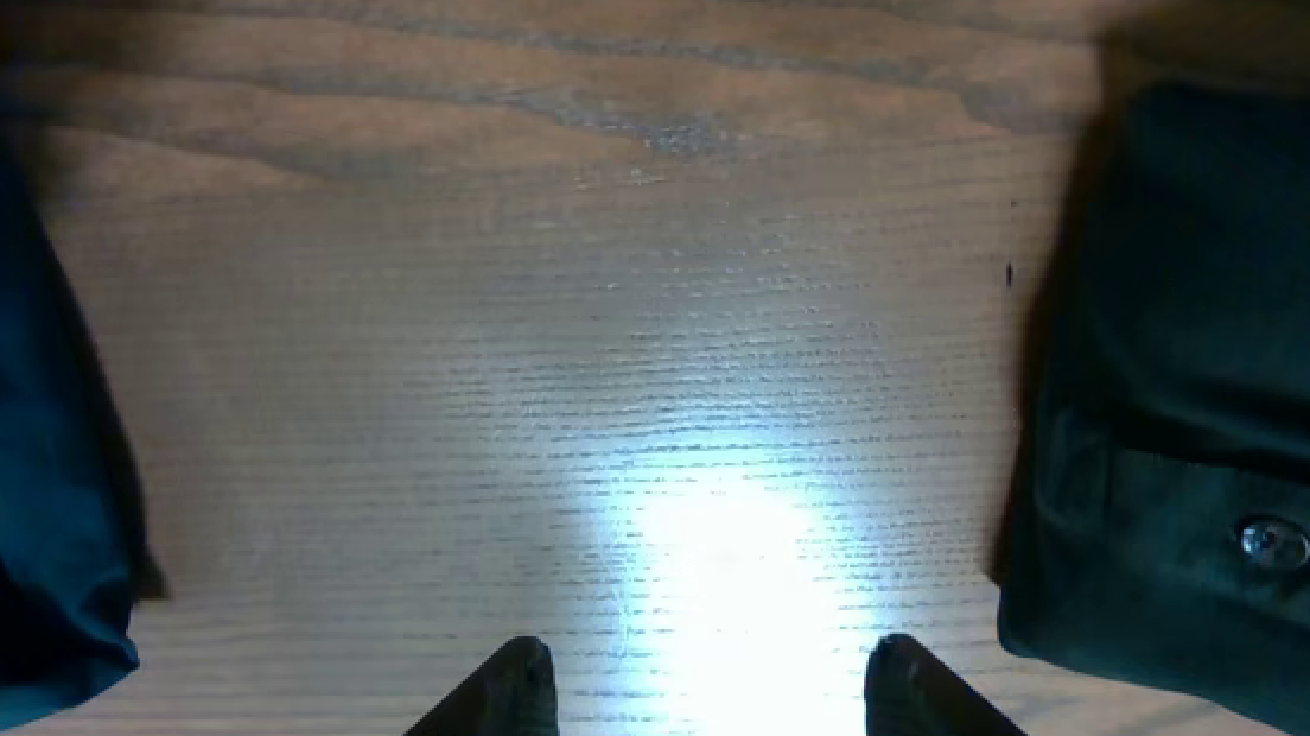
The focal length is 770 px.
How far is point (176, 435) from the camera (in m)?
0.212
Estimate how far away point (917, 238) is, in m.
0.203
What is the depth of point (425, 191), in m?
0.194
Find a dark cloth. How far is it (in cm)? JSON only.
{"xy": [1254, 388], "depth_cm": 17.1}
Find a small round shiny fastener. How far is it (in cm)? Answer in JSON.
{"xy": [1273, 542], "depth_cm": 17.6}
